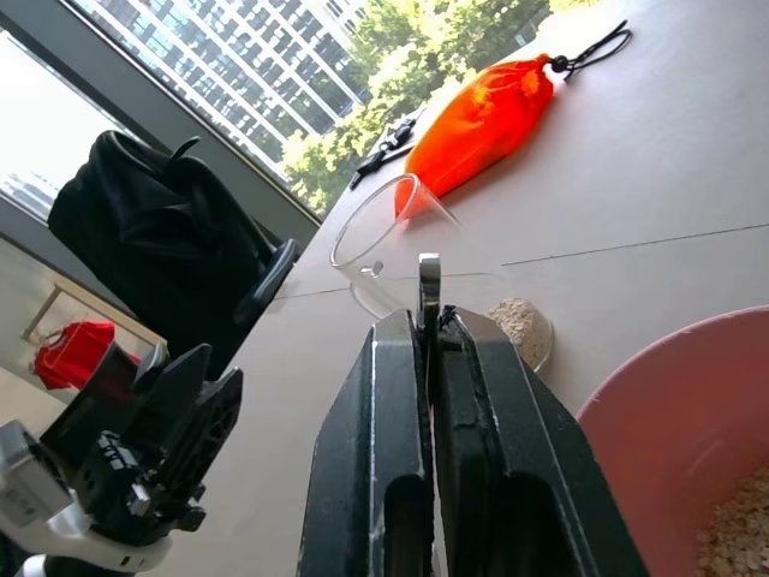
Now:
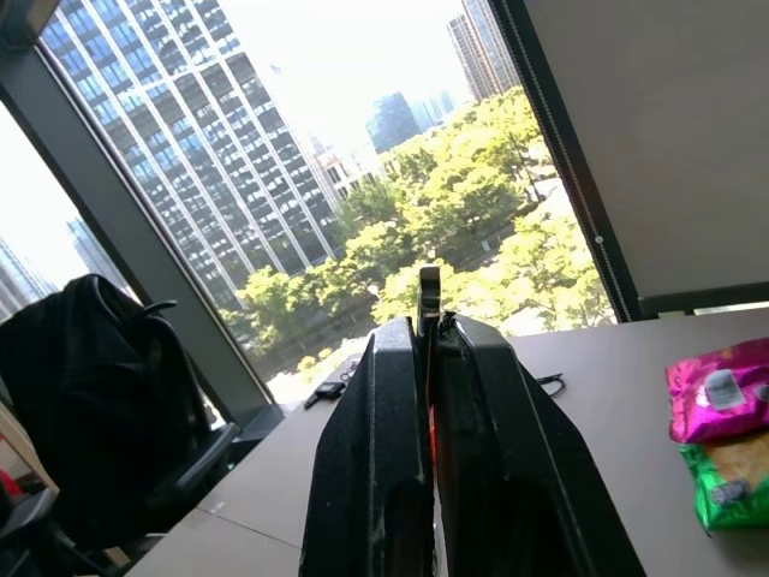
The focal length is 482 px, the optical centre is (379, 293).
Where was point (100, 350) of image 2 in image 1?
[143, 199]
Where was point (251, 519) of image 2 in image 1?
[324, 284]
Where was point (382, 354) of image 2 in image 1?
on the gripper
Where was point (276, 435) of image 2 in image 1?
[331, 221]
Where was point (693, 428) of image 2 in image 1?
out of view
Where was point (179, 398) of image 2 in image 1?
[235, 230]
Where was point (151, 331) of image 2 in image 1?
[185, 172]
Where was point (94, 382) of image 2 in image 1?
[150, 230]
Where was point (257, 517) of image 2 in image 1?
[329, 280]
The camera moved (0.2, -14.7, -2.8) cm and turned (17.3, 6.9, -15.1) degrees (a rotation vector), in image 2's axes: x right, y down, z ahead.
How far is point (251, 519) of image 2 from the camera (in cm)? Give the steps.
Same point in image 1: (324, 284)
Lens distortion: small
Without the rotation = (324, 284) rotated by (-17.3, -6.9, 15.1) degrees = (246, 410)
Parallax in y = 410 - 519 = -109 px
Pixels from centre = 410 - 293 = 117 px
Depth = (focal length × move down - pixels from centre × move ahead) / parallax = (482 × (-14.7) - 117 × (-2.8)) / (-109) = (-7085.4 - (-327.6)) / (-109) = -6757.8 / (-109) = 62.0 cm
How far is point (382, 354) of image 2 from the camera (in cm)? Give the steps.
Same point in image 1: it moves with the camera, so can't triangulate
Estimated depth ≈ 7.8 cm
